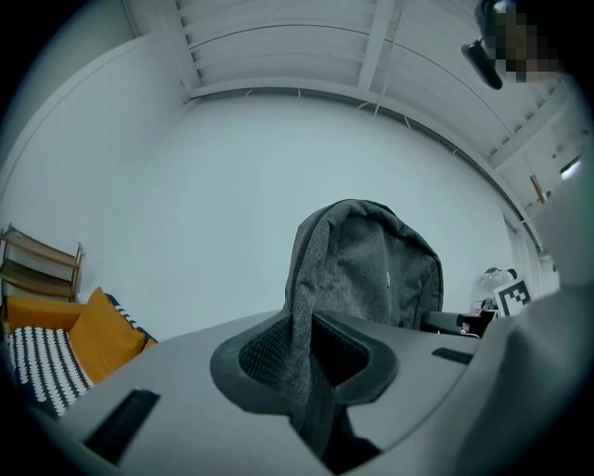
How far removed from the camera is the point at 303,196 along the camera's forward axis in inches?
26.42

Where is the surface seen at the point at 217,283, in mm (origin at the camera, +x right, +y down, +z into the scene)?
(-337, 178, 520)

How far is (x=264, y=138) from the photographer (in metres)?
0.823

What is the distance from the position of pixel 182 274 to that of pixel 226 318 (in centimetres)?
29.4

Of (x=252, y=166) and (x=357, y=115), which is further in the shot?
(x=357, y=115)

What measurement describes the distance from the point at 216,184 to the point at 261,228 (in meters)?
0.399

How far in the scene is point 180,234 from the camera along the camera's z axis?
58.6cm

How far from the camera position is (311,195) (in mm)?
675

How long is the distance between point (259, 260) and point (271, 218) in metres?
0.196

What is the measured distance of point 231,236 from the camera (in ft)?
1.933

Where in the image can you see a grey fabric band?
(300, 288)

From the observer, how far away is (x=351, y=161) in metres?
0.791

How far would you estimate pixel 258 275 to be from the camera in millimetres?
538

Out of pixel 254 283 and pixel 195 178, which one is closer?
pixel 254 283

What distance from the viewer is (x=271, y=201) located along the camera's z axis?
655 mm

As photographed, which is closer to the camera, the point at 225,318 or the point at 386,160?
the point at 225,318

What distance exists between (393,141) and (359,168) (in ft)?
2.444

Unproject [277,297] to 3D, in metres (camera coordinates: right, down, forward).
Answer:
(-0.085, 0.222, 0.512)
